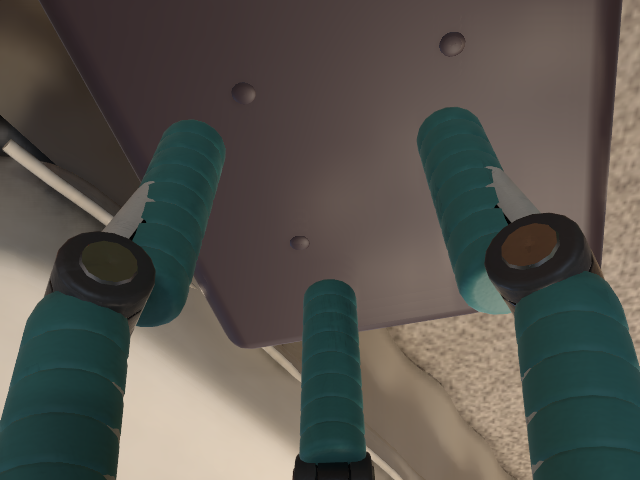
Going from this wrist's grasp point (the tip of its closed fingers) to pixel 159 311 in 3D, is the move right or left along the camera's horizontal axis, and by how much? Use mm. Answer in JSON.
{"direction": "left", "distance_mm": 26}

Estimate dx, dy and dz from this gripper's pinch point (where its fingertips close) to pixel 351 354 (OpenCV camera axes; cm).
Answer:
(0.6, 2.9, 0.8)

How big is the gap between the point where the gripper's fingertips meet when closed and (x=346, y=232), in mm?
287

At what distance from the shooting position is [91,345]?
0.248 ft

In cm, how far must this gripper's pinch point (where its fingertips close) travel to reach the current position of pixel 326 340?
2.7

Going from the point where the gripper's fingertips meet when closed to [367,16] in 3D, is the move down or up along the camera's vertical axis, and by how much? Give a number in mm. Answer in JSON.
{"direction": "up", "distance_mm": 116}

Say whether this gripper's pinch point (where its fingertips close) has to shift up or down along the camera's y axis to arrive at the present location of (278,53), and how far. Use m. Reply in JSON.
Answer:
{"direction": "up", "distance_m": 0.101}

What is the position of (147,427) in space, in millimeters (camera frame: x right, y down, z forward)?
(-178, 193, 616)

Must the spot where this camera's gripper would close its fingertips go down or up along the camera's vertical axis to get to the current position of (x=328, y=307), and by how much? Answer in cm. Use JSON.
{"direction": "down", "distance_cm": 1.9}

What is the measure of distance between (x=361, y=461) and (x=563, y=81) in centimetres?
28.8

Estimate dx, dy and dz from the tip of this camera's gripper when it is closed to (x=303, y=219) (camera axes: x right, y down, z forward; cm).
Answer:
(-1.2, -1.2, 27.9)

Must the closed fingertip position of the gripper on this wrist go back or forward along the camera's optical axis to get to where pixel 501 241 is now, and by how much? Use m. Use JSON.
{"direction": "back", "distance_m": 0.043}

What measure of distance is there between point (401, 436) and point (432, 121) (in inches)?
39.98

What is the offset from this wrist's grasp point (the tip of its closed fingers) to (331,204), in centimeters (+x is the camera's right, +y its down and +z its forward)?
(0.7, -2.1, 27.0)

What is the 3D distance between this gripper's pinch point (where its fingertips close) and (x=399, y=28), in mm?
224

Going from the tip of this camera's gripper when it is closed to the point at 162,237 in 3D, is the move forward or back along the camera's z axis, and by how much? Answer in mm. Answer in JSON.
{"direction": "back", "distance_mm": 35}

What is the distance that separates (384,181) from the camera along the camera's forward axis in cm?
38.7

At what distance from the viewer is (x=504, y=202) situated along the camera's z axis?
0.096 metres

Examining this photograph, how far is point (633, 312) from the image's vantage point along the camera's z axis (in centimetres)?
116.8

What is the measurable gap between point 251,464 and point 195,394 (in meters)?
0.129
